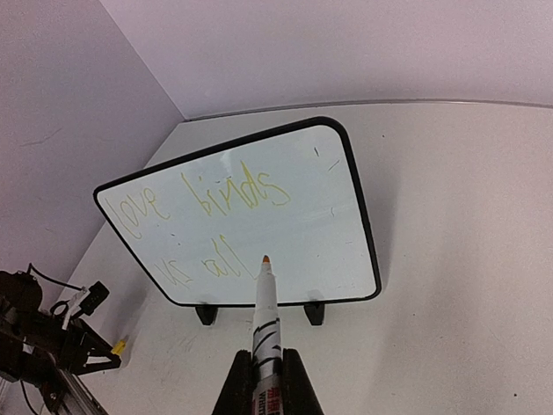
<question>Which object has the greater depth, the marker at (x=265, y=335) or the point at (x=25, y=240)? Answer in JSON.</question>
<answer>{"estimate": "point at (x=25, y=240)"}</answer>
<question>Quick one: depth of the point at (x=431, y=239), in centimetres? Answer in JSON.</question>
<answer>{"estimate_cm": 34.4}</answer>
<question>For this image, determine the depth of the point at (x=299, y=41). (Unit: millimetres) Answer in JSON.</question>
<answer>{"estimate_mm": 552}</answer>
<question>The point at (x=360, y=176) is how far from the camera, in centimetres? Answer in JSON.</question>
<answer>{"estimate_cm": 45.5}</answer>
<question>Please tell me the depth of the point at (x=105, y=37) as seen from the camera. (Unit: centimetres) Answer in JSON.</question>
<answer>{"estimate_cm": 65.7}</answer>
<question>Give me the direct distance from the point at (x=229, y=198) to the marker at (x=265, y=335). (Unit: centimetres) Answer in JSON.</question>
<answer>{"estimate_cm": 18.9}</answer>
